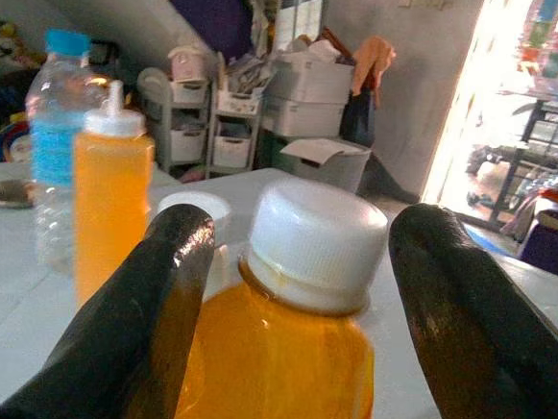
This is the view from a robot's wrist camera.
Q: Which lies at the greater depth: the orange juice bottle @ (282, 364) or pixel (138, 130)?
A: My answer is pixel (138, 130).
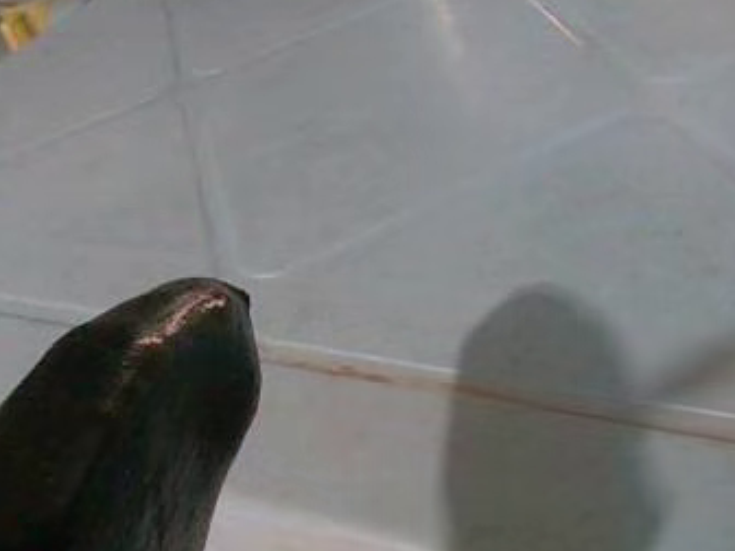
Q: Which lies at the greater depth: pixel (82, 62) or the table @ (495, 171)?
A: My answer is pixel (82, 62).
